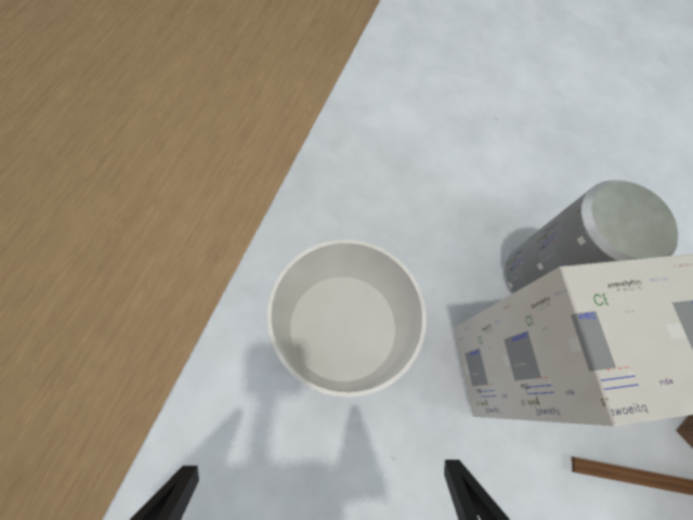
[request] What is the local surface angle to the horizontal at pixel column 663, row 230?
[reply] 0 degrees
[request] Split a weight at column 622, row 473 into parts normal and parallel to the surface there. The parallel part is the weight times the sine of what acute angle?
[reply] 0 degrees
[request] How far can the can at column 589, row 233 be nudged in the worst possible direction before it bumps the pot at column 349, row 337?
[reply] 102mm
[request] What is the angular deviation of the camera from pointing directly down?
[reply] 21 degrees
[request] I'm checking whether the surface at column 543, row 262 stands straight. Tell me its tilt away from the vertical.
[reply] 0 degrees
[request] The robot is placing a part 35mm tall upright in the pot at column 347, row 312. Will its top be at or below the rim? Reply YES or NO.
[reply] YES
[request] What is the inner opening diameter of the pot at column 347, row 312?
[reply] 111mm
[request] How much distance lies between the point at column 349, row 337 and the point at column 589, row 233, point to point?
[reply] 194mm
